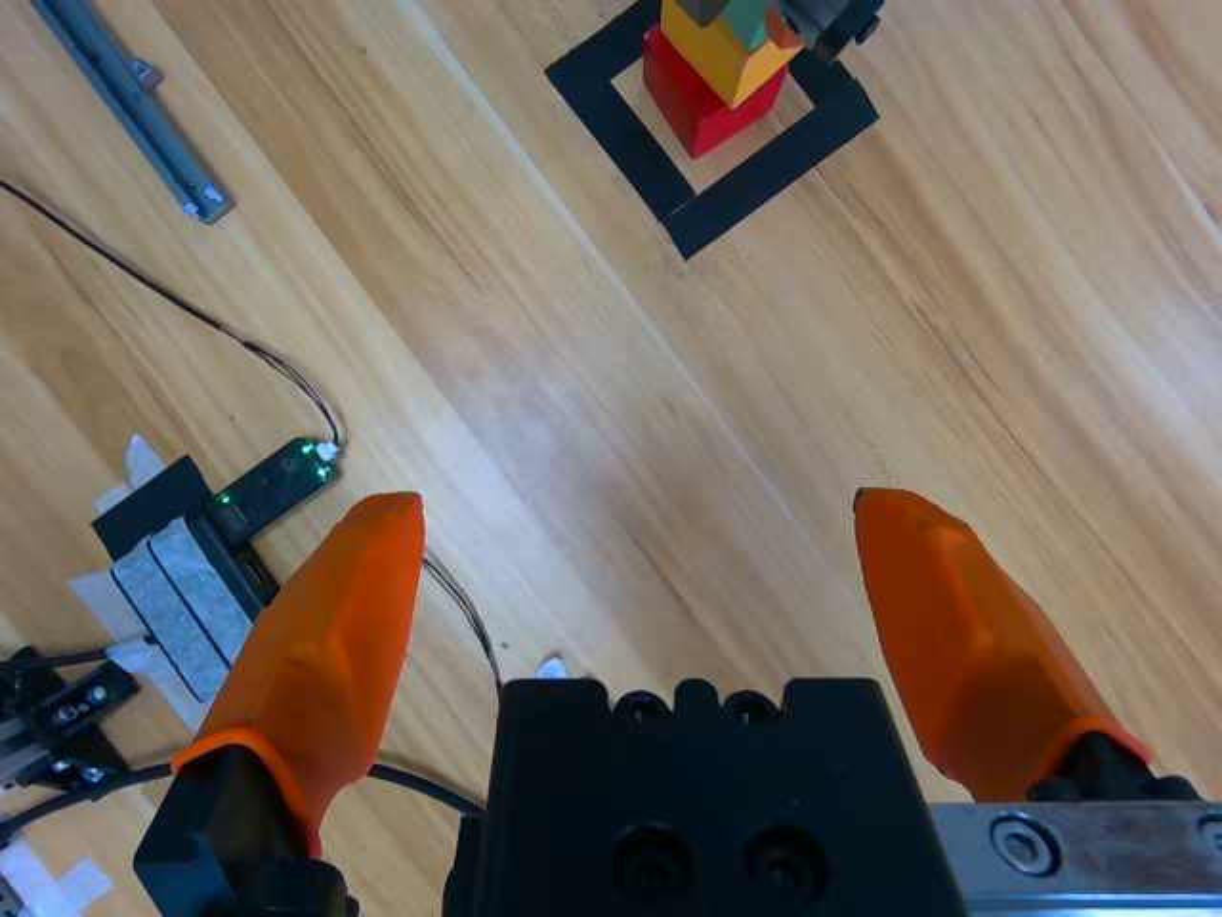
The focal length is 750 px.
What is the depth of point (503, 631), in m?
0.34
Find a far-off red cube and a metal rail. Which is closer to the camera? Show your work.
Far-off red cube: pixel (697, 106), depth ≈ 28.0 cm
Metal rail: pixel (134, 106), depth ≈ 31.0 cm
Depths: 28.0 < 31.0
Closer: far-off red cube
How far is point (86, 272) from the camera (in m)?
0.33
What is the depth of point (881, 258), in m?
0.32
